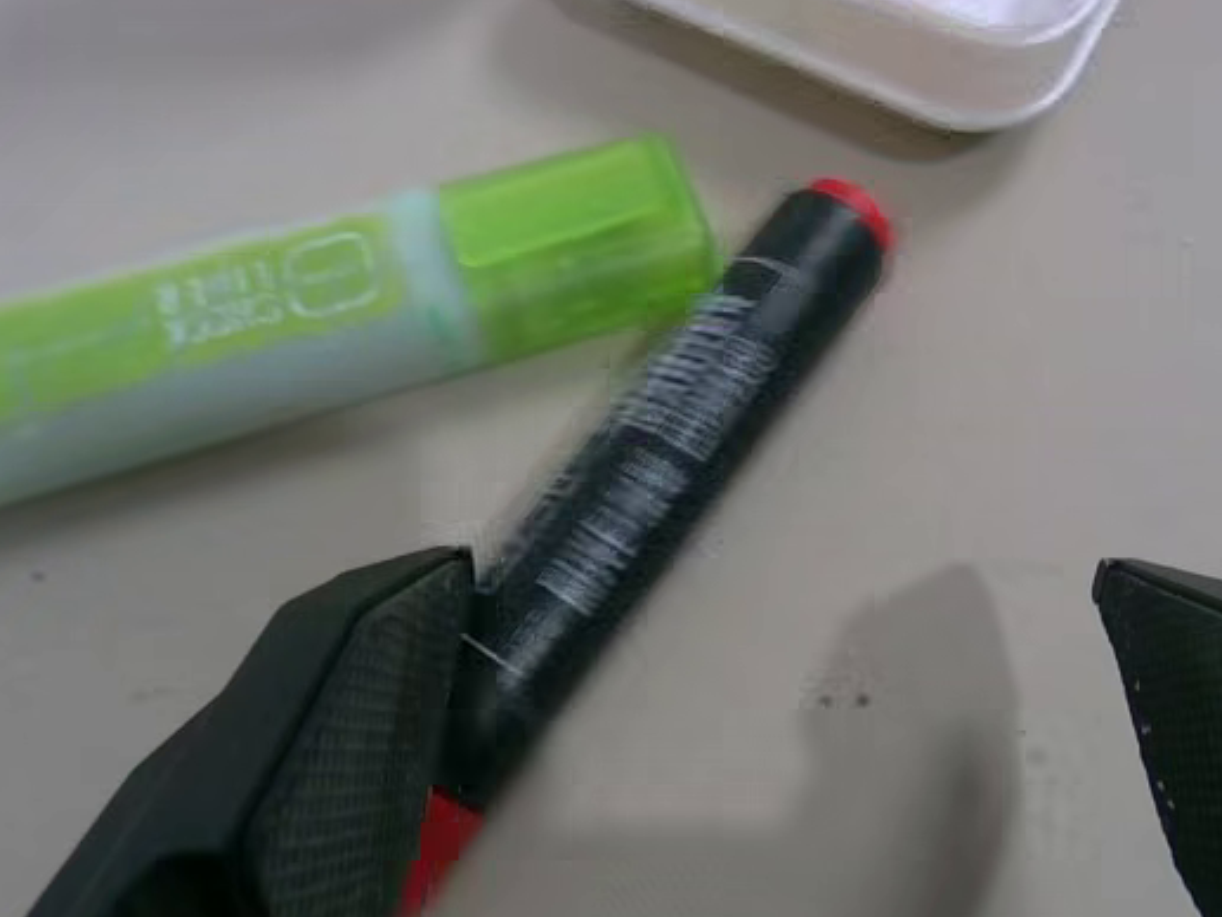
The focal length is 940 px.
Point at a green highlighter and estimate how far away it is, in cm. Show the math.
Position in the image: (121, 372)
Endpoints: (298, 225), (347, 403)
Apparent size = √((347 - 298)² + (403 - 225)²) = 185 px
Actual size ≈ 2.3 cm
Depth = focal length × actual size / apparent size = 940 × 2.3 / 185 = 11.7 cm
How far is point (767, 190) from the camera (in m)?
0.138
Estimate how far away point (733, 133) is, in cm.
14.0
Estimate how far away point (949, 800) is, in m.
0.109
